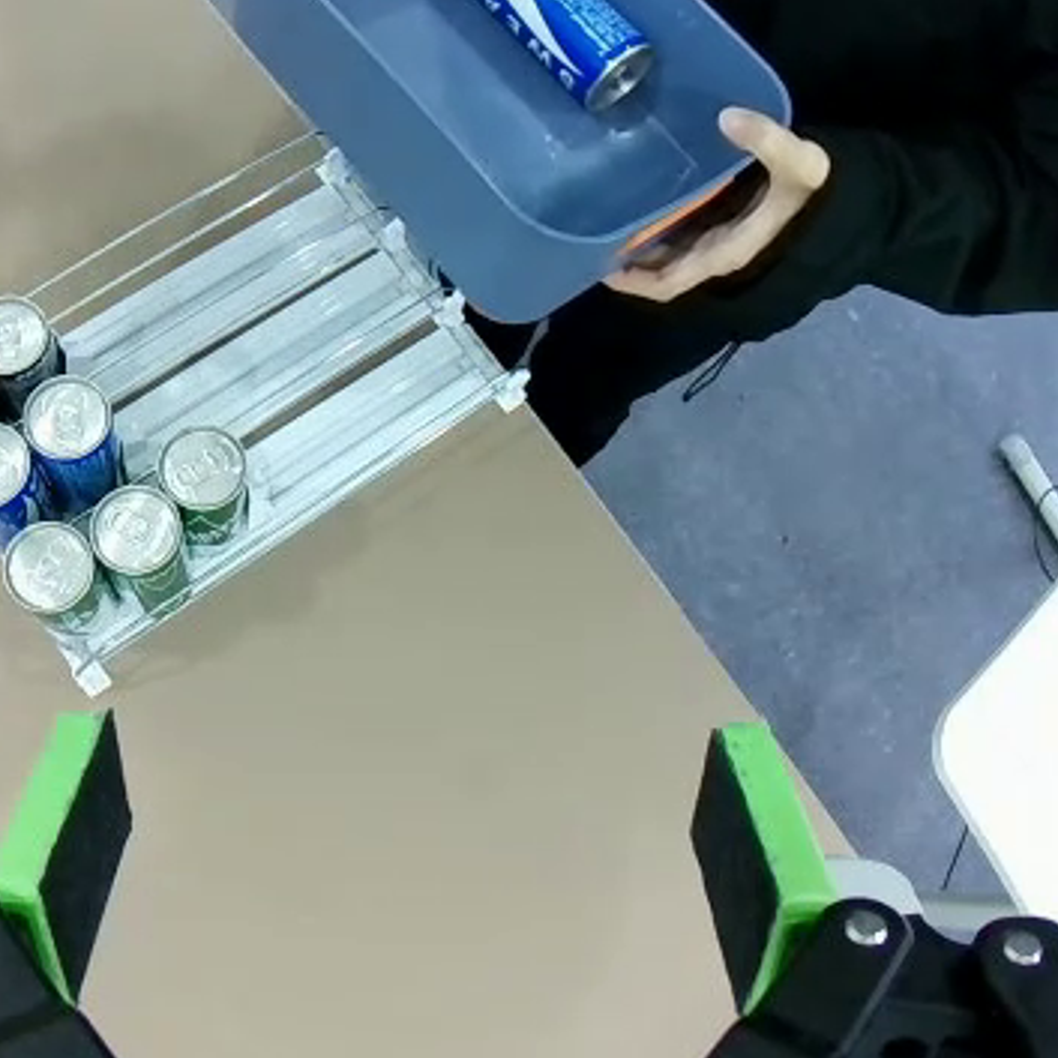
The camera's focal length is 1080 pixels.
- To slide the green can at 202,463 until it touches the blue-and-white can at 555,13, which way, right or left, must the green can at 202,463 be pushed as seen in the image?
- Right.
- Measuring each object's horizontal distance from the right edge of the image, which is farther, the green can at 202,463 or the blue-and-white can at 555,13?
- The green can.
